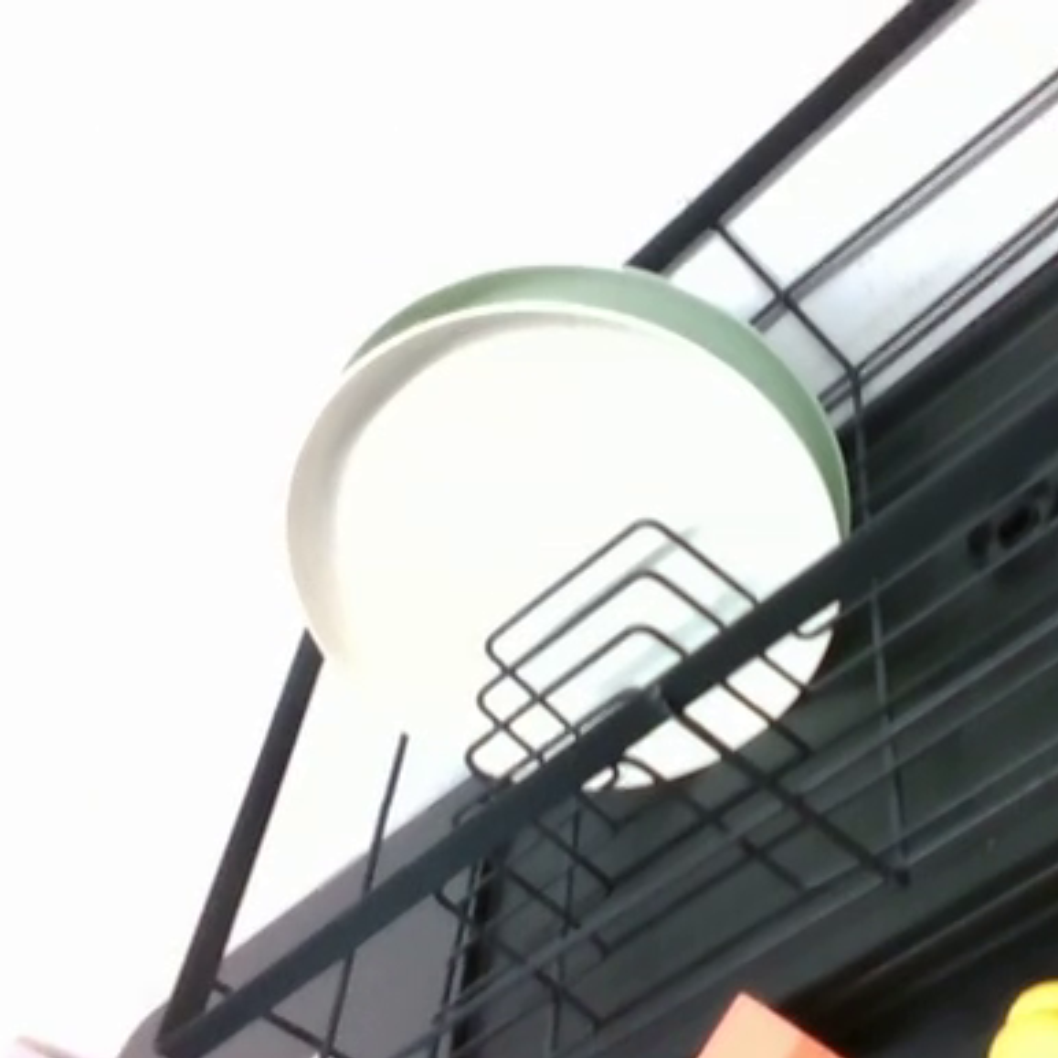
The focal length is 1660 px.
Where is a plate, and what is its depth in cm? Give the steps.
Pixel: (566, 467)
Edges: (321, 649), (750, 330)
Apparent span = √((750 − 321)² + (649 − 330)²) = 535 px
True span ≈ 19.4 cm
Depth = focal length × true span ÷ apparent span = 1660 × 19.4 ÷ 535 = 60.2 cm
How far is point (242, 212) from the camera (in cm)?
67.5
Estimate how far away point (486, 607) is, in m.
0.60
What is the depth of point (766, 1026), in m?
0.47
